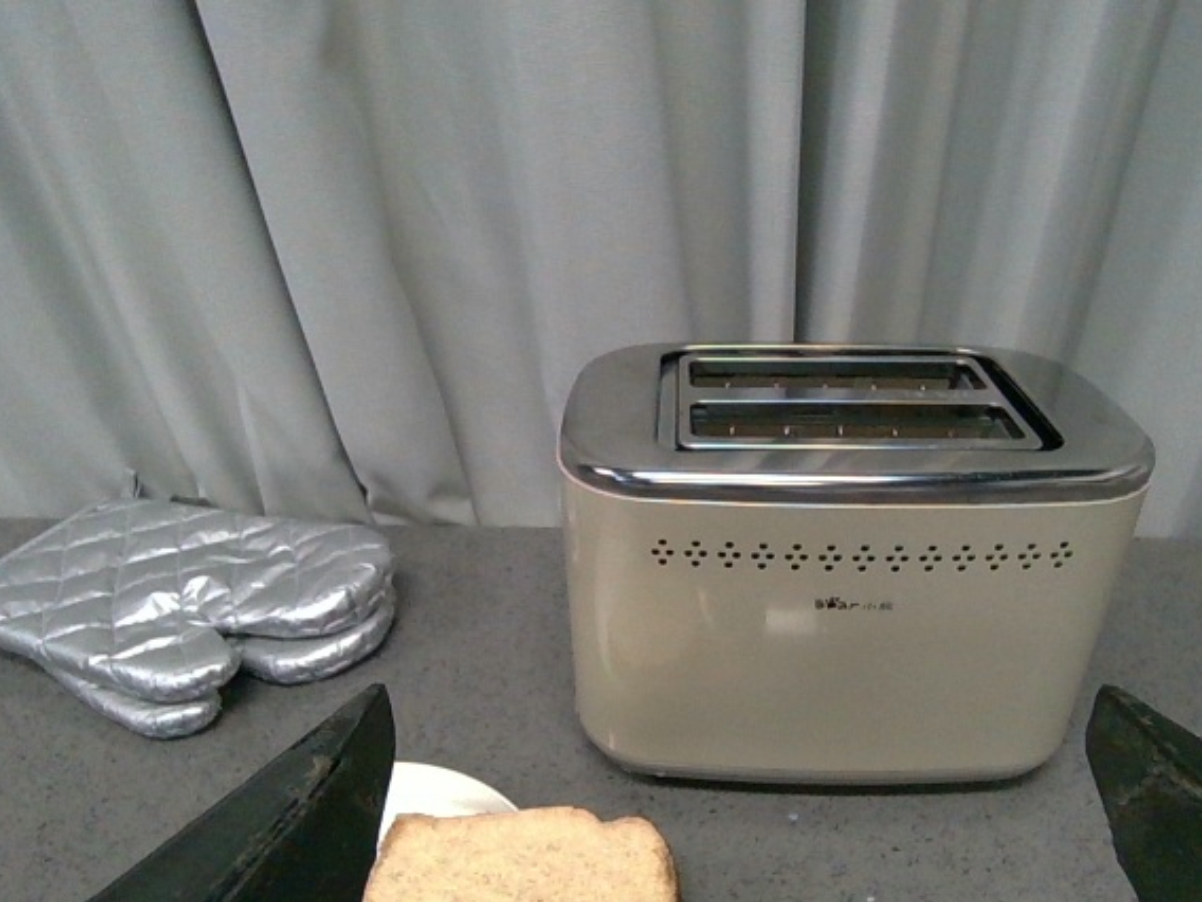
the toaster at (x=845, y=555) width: 23.3 cm
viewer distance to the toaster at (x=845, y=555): 33.5 cm
